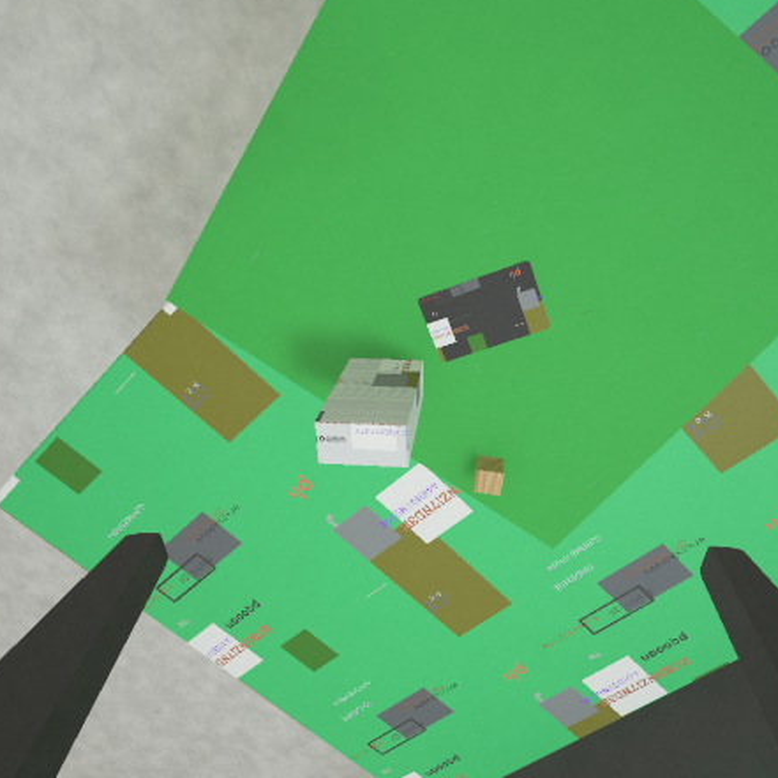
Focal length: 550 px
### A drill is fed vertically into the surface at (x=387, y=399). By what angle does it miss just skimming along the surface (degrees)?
0°.

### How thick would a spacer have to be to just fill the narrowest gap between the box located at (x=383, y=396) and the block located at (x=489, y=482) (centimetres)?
7.0 centimeters.

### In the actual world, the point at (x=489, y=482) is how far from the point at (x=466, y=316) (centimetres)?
13.4 centimeters.

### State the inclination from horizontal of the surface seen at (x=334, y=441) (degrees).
0°.

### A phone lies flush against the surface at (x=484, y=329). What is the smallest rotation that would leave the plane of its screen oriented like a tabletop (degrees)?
0°.

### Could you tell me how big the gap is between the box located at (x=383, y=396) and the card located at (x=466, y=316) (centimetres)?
1.3 centimeters.

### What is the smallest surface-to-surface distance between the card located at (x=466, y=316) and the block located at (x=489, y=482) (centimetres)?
8.7 centimeters.

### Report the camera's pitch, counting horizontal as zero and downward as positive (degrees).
63°.

